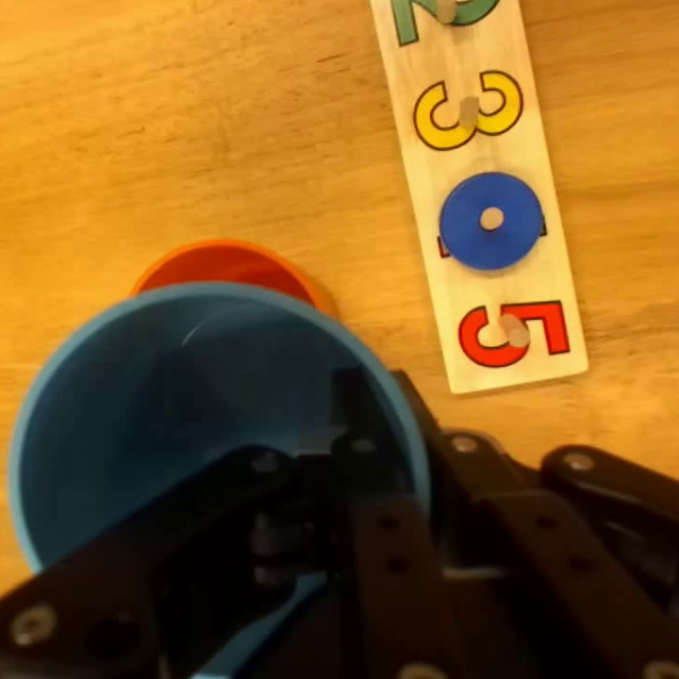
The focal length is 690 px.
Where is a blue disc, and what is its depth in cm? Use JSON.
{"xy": [468, 232], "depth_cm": 27.3}
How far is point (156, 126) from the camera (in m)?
0.322
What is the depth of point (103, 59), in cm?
32.4
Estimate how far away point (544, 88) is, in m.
0.278
